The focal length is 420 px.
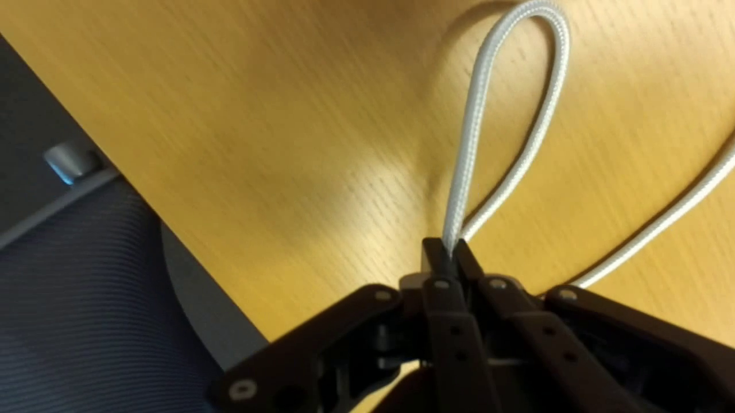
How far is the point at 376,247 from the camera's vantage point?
0.238 m

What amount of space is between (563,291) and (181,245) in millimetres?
216

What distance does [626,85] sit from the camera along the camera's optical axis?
194 mm

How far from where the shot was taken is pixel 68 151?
0.745 ft

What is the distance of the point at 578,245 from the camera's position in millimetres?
229

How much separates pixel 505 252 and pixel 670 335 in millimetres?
132

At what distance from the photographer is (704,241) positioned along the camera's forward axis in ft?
0.736

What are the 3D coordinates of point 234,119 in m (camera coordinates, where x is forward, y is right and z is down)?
(0.211, -0.068, -0.045)

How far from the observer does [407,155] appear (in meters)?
0.214

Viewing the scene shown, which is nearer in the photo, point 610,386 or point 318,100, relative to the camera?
point 610,386

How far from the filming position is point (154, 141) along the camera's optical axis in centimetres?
21.8

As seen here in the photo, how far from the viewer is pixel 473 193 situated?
22.0 cm

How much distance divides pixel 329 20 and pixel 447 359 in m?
0.158

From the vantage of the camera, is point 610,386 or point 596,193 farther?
point 596,193

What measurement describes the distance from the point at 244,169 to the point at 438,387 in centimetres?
17.3

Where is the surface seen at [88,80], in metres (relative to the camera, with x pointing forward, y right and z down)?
(0.207, -0.138, -0.063)

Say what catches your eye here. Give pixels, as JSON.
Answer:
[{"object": "braided white rope", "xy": [470, 137]}]
